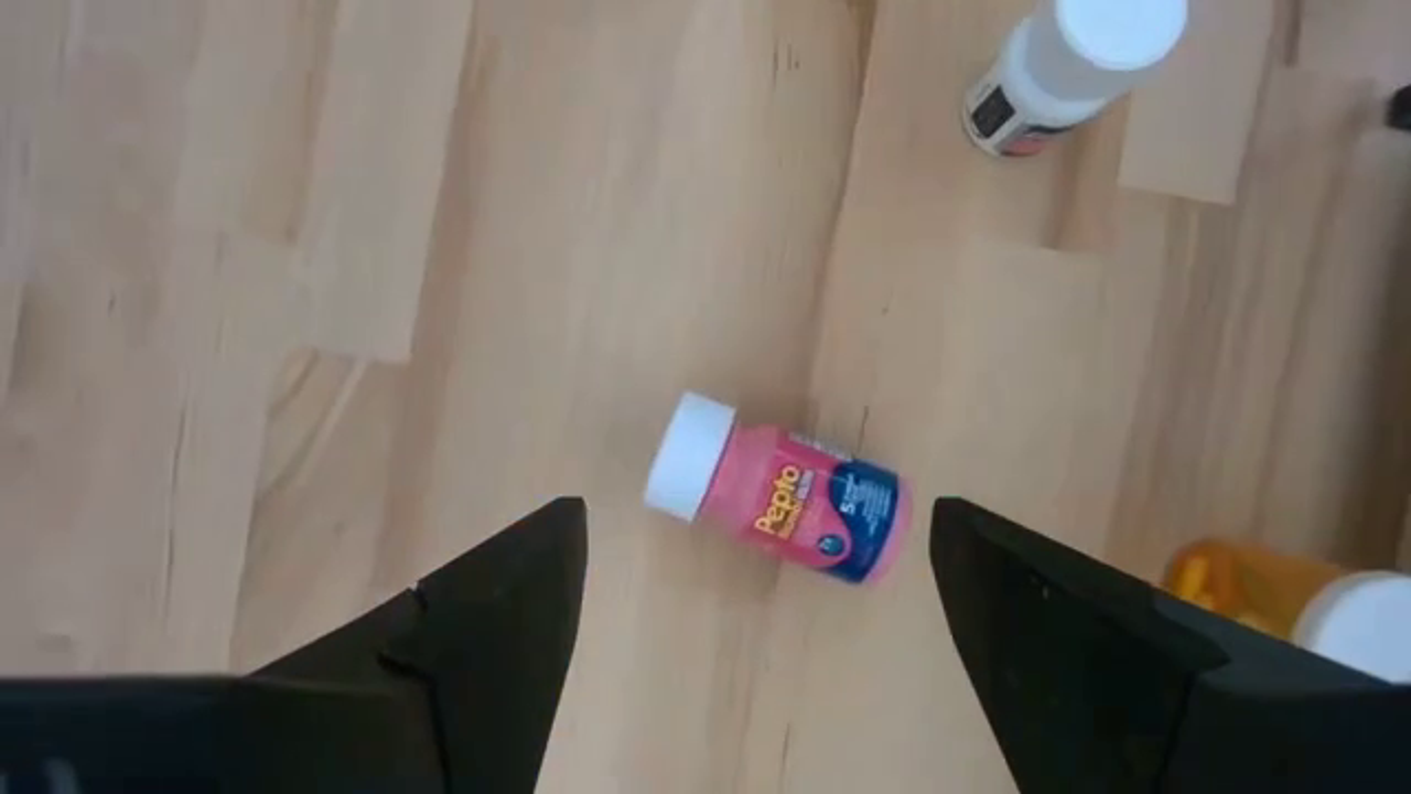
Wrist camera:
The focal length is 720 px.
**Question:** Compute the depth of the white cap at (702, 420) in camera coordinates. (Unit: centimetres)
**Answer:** 21.3 cm

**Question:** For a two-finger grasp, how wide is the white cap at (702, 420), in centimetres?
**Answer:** 1.7 cm

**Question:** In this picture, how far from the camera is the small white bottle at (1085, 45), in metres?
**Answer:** 0.179 m

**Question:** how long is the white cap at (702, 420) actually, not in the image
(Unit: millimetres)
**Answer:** 37 mm

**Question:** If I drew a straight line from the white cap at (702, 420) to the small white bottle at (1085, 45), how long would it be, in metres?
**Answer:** 0.141 m

